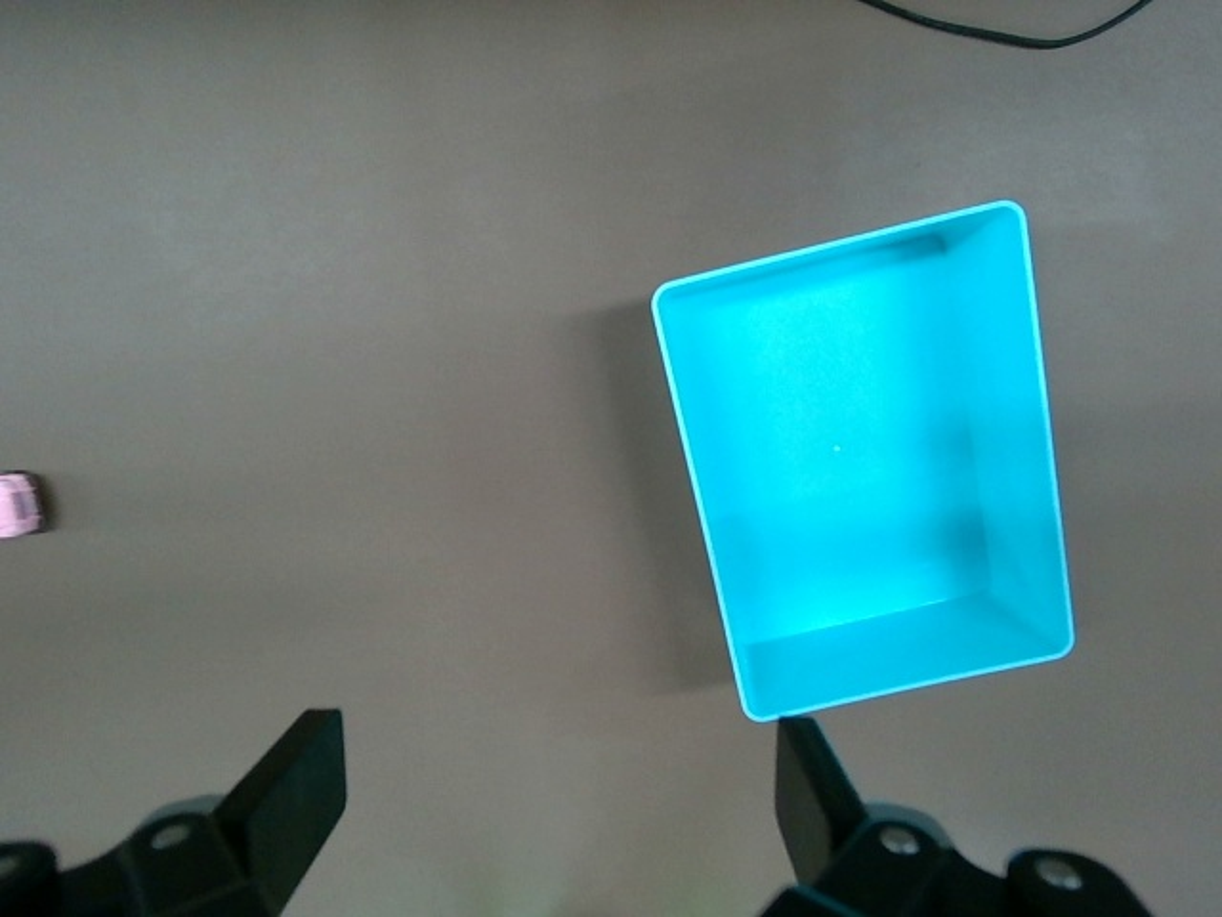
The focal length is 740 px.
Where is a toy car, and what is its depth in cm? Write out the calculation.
Position in the image: (21, 505)
Edge pixels: (23, 470), (23, 535)
Size in the image = 535 - 470 = 65 px
Real size ≈ 5.4 cm
Depth = focal length × real size / size in the image = 740 × 5.4 / 65 = 61.5 cm
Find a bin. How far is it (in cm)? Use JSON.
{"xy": [860, 461], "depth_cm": 59.1}
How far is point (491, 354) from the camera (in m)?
0.581
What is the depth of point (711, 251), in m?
0.562
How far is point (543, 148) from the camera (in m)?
0.548
